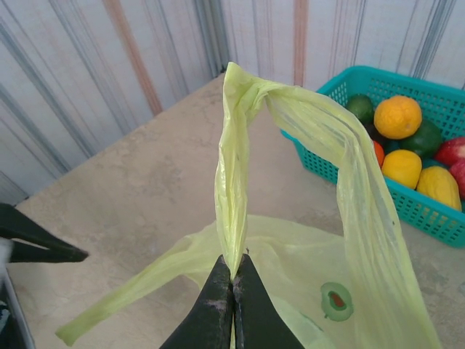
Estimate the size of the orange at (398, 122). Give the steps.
Actual span ≈ 7.3 cm
Opposite edges: (398, 95), (398, 139)
Span in the image = 139 − 95 = 44 px
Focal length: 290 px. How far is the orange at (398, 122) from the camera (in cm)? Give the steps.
Distance = focal length × actual span / span in the image = 290 × 7.3 / 44 = 48.1 cm
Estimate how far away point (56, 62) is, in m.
0.625
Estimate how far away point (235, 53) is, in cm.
86.5
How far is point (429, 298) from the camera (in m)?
0.379
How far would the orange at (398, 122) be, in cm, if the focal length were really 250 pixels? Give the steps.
Distance = focal length × actual span / span in the image = 250 × 7.3 / 44 = 41.5 cm
